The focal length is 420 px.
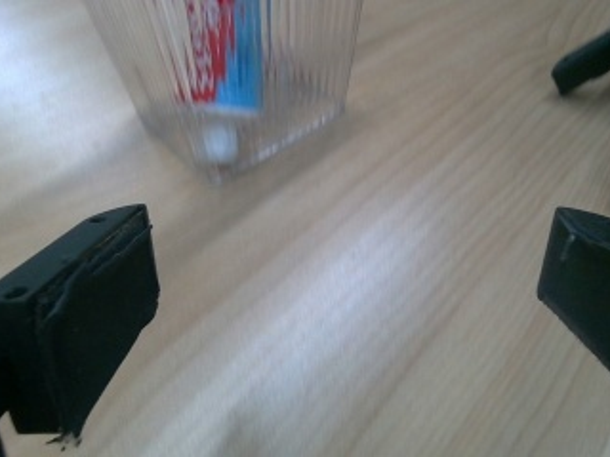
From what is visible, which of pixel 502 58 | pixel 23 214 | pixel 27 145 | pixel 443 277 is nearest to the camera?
pixel 443 277

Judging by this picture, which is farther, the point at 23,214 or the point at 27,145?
the point at 27,145

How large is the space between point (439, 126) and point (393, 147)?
34mm

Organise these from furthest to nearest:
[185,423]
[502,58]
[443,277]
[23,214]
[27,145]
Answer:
[502,58], [27,145], [23,214], [443,277], [185,423]

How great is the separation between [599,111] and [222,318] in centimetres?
25.4

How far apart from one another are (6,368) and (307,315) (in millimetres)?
116

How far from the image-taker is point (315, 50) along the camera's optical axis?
8.24 inches

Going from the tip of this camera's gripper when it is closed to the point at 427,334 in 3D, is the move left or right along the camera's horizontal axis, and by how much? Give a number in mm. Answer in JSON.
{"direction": "right", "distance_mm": 34}

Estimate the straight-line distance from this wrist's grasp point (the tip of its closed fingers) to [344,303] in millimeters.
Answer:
66

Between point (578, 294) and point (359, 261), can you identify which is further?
point (359, 261)

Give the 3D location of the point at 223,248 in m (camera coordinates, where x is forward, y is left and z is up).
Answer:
(0.186, 0.036, -0.009)

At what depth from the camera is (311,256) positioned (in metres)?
0.184

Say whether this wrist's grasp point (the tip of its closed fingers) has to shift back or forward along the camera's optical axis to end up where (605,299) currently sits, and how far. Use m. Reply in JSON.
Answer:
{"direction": "back", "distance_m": 0.038}

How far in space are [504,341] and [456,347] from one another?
0.020 metres

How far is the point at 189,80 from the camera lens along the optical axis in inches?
7.18

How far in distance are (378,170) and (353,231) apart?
0.138 ft

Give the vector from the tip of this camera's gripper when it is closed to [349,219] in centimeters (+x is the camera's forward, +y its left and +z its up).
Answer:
(8.5, -0.7, 0.6)

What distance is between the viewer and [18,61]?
271 mm

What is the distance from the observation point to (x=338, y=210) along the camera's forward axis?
19.9 cm

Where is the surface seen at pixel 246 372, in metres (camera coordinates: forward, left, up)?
(0.155, 0.022, -0.054)

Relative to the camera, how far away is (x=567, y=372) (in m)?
0.153

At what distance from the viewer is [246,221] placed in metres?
0.195

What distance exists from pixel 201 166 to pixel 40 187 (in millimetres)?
78

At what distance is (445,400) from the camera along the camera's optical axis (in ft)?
0.483

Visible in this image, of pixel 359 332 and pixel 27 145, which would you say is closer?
pixel 359 332

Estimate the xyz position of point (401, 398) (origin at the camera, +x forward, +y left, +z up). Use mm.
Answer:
(149, -35, -62)

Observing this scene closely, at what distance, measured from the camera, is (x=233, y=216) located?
0.197 metres
